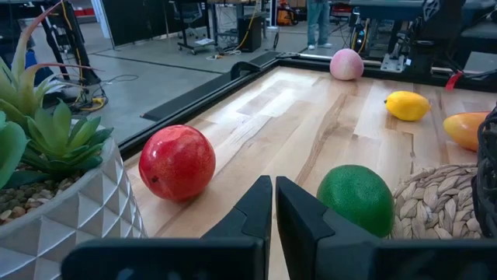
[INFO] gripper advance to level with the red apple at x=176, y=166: 0.131 m
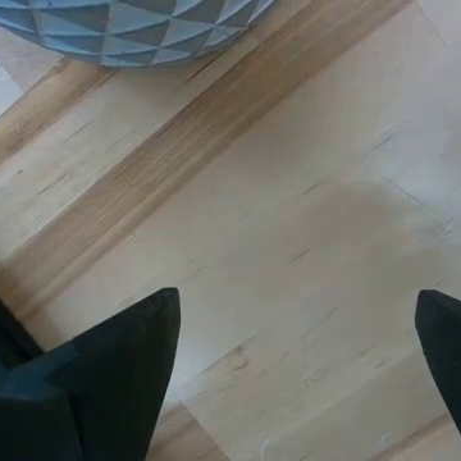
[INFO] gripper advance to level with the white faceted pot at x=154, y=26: 0.026 m
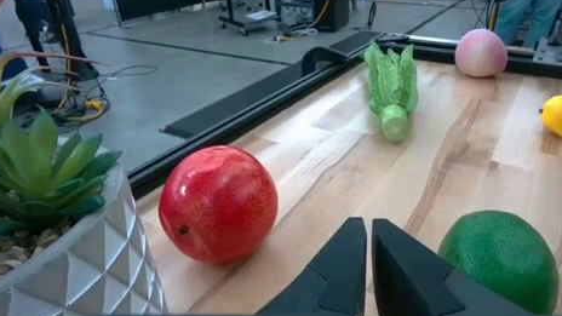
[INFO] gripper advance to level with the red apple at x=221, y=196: 0.134 m
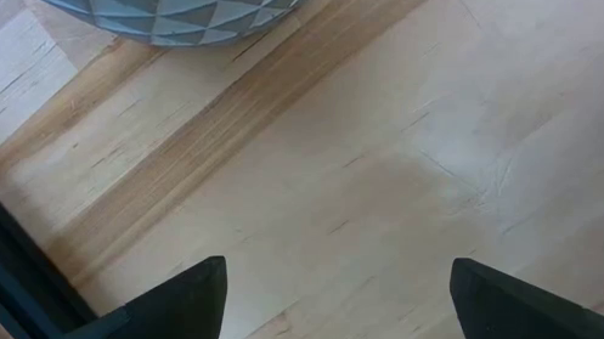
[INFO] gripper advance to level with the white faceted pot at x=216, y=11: 0.030 m
